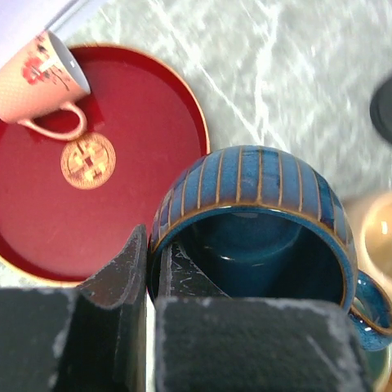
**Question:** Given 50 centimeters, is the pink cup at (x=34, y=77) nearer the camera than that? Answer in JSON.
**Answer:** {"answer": true}

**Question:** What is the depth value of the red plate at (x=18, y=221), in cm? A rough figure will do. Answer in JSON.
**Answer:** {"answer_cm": 38}

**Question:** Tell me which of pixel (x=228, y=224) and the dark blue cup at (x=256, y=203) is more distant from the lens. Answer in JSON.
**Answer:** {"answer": "pixel (x=228, y=224)"}

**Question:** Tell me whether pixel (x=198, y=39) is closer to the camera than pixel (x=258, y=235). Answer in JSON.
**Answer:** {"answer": false}

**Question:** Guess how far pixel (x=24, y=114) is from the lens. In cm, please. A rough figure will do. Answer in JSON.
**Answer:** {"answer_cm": 36}

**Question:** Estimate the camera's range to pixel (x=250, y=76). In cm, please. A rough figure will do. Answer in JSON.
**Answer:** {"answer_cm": 41}

